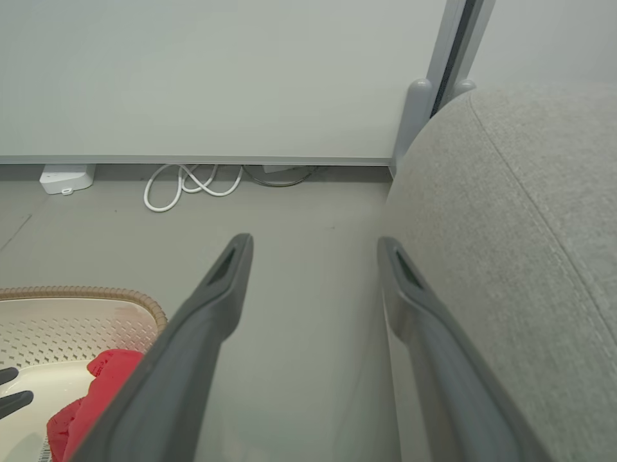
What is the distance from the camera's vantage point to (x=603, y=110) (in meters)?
0.212

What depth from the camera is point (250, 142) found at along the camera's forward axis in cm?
60.7

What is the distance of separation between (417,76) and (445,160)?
0.340m

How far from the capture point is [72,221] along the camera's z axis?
0.608 meters

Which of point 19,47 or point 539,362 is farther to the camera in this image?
point 19,47

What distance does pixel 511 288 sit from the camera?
0.161m

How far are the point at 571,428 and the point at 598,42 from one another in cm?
63.7

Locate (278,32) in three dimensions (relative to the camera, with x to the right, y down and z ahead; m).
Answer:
(-0.046, -0.300, 0.466)

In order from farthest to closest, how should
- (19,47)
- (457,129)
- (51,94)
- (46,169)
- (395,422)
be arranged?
(46,169) → (51,94) → (19,47) → (395,422) → (457,129)

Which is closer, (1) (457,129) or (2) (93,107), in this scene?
(1) (457,129)

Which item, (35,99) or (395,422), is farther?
(35,99)

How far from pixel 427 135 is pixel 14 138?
0.743 m

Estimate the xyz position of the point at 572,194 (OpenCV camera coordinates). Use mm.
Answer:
(146, -21, 165)

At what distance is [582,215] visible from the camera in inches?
6.11

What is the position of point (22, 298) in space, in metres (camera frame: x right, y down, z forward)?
(-0.306, 0.072, 0.332)

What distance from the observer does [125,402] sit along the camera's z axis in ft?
0.186

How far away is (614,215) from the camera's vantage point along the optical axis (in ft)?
0.485

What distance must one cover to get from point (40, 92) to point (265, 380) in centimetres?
60.1

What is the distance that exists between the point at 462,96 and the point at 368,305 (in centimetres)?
32.8

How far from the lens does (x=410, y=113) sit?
1.844 feet

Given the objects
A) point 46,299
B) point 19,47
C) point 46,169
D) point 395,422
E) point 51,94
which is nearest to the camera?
point 46,299

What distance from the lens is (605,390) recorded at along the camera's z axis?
0.112m

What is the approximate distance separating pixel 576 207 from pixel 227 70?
1.668ft
